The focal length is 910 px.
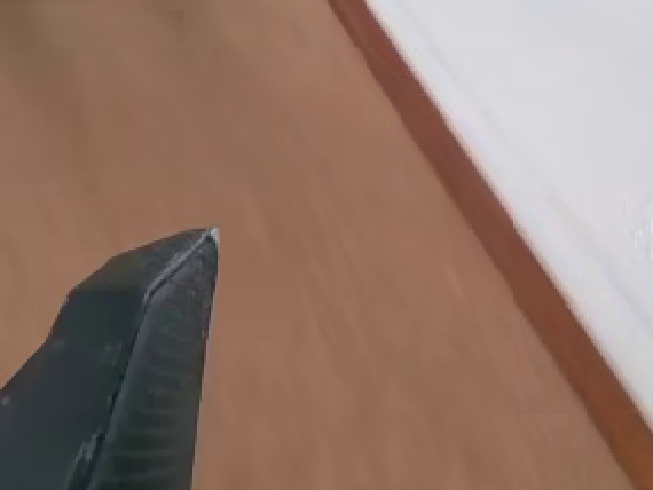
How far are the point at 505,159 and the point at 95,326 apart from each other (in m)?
0.325

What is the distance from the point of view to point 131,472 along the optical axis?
0.071 meters

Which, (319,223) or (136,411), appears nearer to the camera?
(136,411)

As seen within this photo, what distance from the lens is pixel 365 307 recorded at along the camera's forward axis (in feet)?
0.996

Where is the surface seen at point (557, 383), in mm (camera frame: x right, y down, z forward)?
(77, 46, 303)

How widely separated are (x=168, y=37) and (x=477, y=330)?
173 mm

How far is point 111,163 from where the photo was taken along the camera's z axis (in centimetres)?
31.6

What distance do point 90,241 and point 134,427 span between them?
0.231m

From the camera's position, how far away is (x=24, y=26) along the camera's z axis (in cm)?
34.9

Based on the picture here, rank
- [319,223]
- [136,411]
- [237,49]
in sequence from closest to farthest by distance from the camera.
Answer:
[136,411], [319,223], [237,49]

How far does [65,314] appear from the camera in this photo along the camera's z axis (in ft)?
0.257

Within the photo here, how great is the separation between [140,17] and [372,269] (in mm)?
150

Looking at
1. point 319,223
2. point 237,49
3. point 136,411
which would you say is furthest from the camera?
point 237,49

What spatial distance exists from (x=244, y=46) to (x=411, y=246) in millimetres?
116

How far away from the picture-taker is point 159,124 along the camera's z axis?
333mm

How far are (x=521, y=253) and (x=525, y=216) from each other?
0.119 ft

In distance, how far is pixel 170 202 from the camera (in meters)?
0.312

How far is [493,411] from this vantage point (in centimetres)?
29.0

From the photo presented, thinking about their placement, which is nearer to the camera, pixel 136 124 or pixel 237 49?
pixel 136 124

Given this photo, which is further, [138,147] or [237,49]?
[237,49]

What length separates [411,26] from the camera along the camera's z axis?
0.428m

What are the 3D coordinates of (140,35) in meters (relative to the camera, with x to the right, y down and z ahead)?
(-0.075, -0.086, 0.363)

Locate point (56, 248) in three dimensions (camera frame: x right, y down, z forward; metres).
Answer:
(-0.085, 0.001, 0.289)
